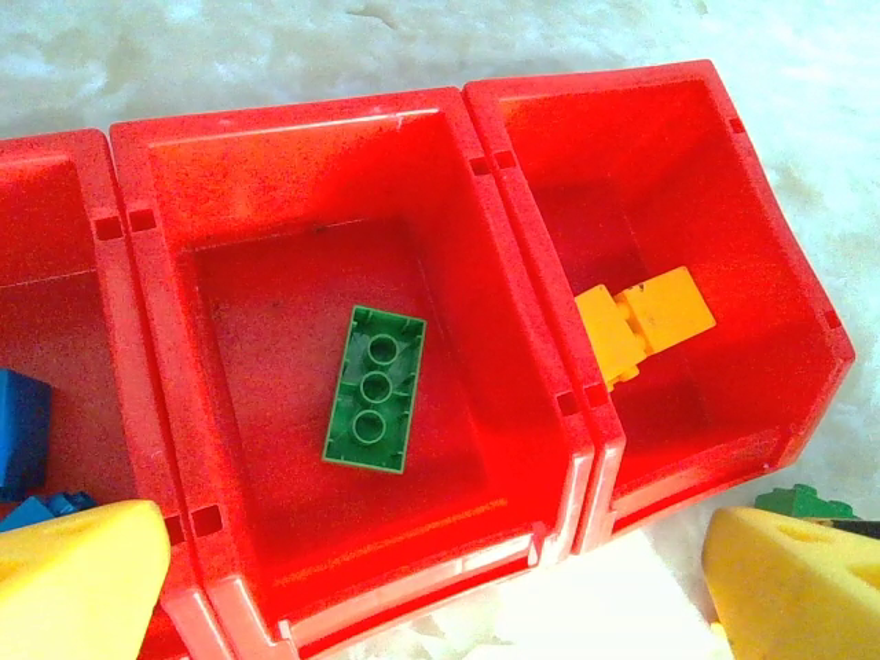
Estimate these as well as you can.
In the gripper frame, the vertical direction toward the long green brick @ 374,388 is down.
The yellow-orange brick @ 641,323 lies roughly 18.0 centimeters from the fingertips.
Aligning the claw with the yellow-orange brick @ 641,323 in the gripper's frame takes 9.2 centimeters right and 3.0 centimeters down.
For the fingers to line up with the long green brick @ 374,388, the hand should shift 2.5 centimeters left.
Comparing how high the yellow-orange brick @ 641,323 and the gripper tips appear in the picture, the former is higher.
